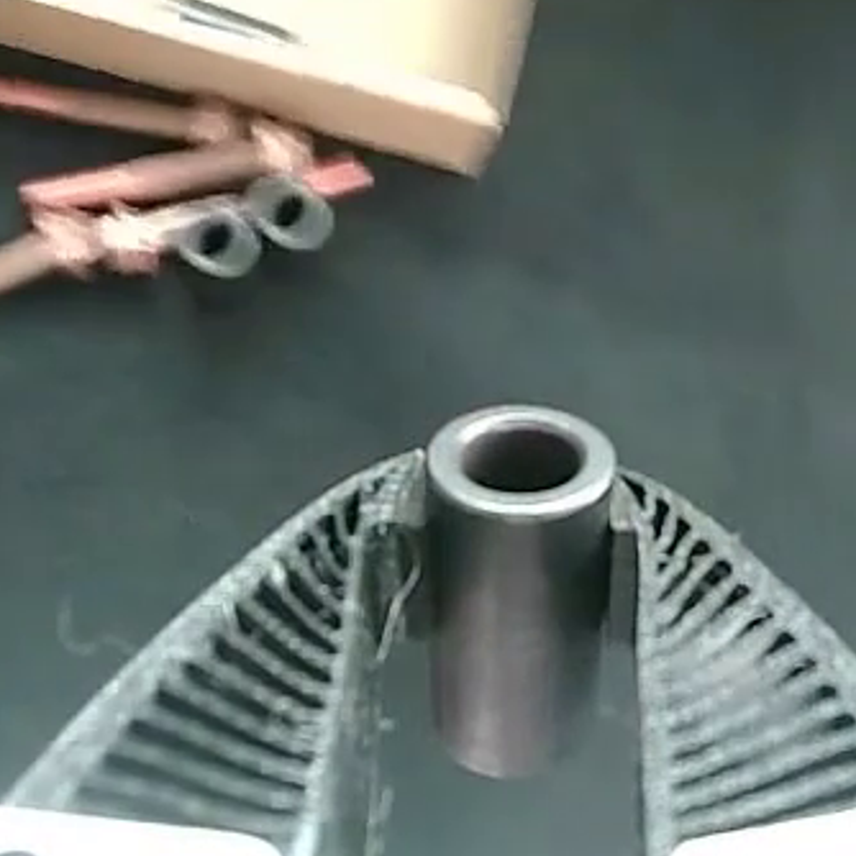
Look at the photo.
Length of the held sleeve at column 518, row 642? Around 4.2 cm long.
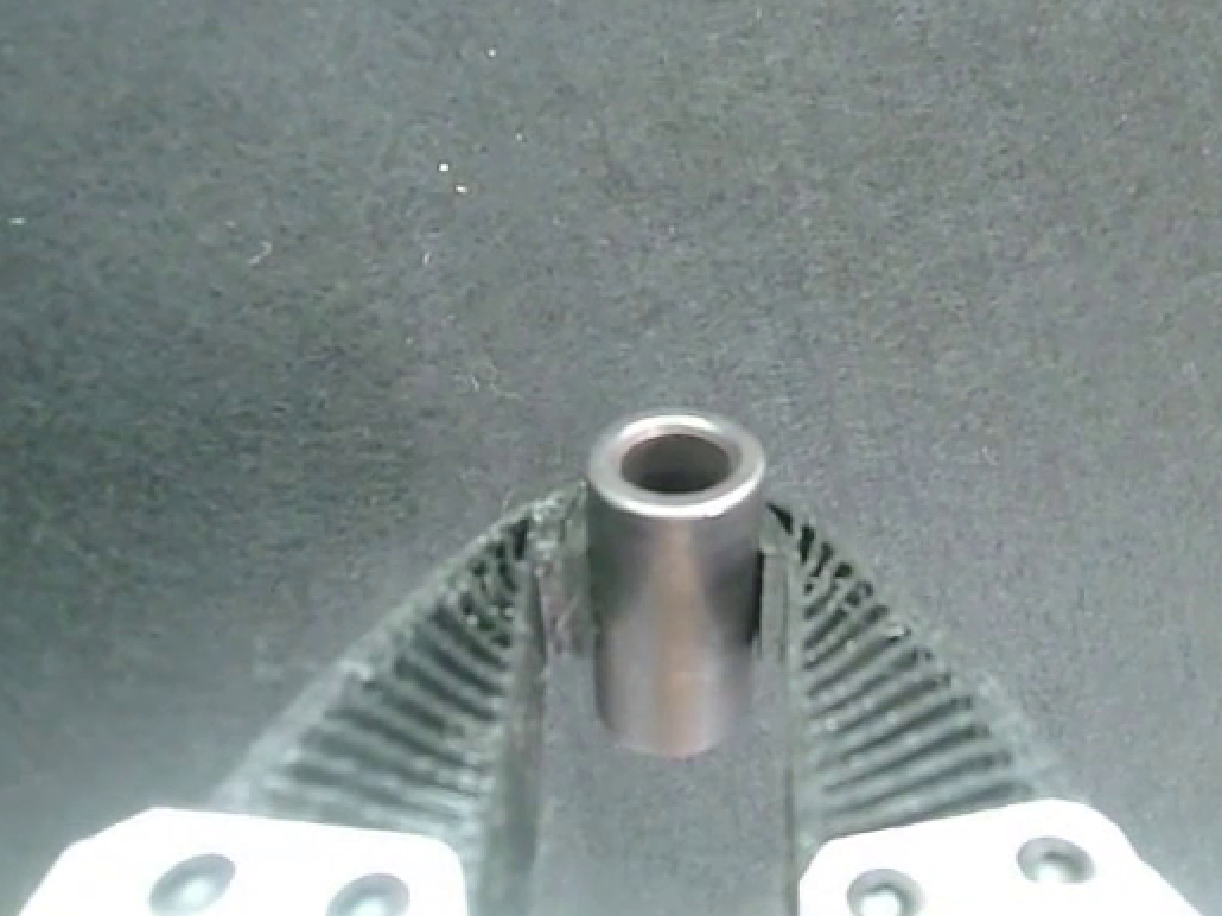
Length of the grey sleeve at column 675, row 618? Around 4.0 cm long.
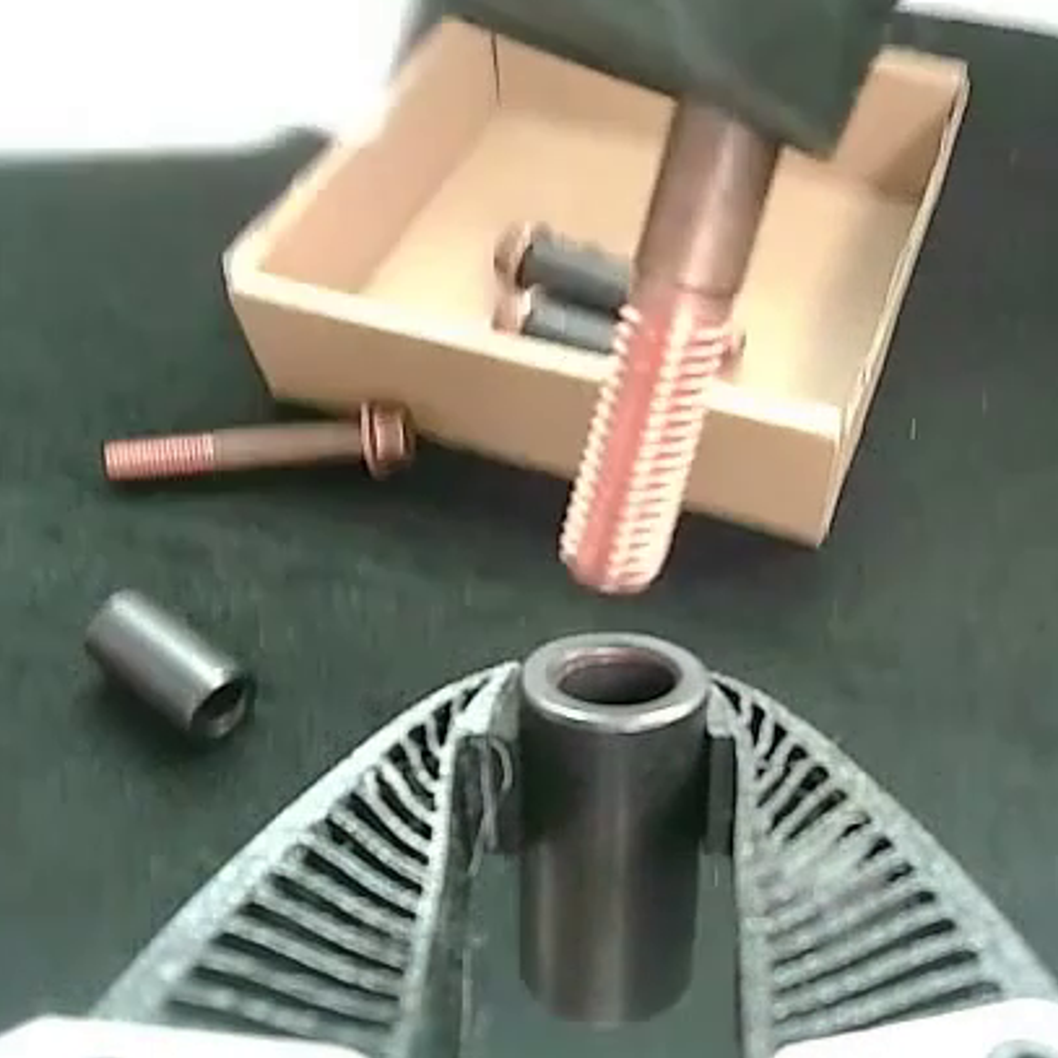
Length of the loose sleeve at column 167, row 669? Around 3.9 cm long.
